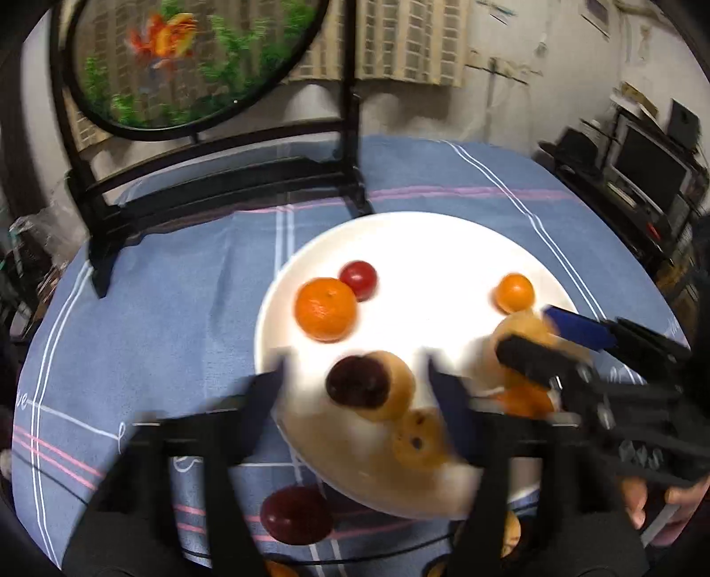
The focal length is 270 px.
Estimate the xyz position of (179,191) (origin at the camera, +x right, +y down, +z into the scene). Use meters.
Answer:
(-0.207, -0.106, 0.262)

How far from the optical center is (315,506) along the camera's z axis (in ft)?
0.336

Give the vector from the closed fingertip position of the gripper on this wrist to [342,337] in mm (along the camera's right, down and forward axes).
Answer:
(-8, 4, 58)

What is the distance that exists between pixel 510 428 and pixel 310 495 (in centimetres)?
10.9

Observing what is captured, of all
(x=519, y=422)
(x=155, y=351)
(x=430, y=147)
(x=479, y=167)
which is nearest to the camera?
(x=519, y=422)

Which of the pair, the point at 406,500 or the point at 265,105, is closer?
the point at 406,500

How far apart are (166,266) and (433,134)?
3.245 ft

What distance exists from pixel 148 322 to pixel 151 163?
0.173m

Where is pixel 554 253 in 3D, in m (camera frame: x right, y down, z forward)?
(0.237, -0.033, 0.260)

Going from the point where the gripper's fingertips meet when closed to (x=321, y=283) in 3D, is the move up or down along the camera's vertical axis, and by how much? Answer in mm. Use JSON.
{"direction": "up", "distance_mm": 33}

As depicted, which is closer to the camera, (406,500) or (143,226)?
(406,500)

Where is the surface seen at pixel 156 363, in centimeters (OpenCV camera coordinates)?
(-16.1, 6.7, 17.2)

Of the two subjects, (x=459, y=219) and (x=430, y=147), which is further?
(x=430, y=147)

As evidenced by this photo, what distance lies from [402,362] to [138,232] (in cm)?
36.6

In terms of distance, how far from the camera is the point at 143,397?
0.490 feet

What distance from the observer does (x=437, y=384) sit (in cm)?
8.7

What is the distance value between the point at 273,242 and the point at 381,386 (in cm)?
19.5

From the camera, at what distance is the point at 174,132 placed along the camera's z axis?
20.8cm

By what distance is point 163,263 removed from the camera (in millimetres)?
248

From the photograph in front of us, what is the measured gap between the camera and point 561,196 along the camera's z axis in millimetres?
347

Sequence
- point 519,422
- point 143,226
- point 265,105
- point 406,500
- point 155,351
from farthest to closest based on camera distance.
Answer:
point 265,105 → point 143,226 → point 155,351 → point 406,500 → point 519,422

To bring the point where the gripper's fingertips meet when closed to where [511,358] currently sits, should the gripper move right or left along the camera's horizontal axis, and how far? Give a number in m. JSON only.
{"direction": "right", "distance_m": 0.074}

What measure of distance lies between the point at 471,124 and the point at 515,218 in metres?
0.831

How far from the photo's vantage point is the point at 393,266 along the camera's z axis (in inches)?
9.55

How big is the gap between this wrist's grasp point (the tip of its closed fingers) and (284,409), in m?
0.056

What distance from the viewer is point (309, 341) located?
0.630ft

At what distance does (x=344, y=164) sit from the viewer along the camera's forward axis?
0.294 m
